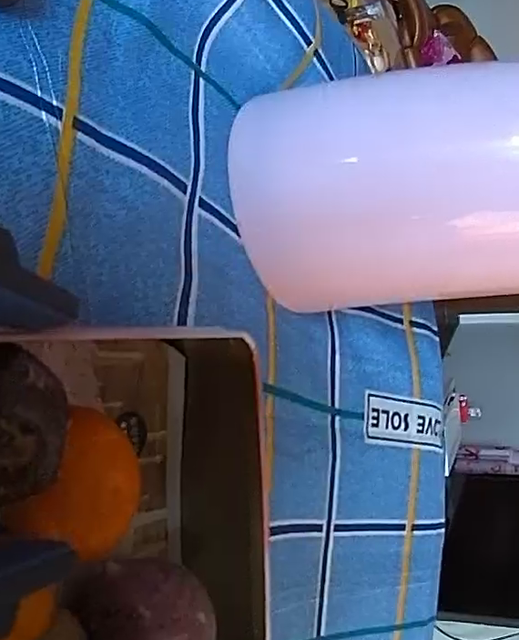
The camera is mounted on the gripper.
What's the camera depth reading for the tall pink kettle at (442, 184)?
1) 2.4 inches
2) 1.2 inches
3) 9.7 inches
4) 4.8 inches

3

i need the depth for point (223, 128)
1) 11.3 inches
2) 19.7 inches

1

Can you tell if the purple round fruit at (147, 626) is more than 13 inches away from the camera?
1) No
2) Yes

1

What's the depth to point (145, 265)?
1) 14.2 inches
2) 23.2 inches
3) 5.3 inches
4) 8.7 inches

4

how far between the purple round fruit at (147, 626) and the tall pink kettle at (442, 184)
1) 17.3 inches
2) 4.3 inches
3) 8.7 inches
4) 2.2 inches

3

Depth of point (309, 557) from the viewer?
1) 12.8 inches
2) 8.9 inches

1

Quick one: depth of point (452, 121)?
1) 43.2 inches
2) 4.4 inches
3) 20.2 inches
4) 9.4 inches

4

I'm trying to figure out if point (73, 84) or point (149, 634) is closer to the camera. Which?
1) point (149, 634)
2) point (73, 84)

1

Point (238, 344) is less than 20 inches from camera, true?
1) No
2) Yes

2

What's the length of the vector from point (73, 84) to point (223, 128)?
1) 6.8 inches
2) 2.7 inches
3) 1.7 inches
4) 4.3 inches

4

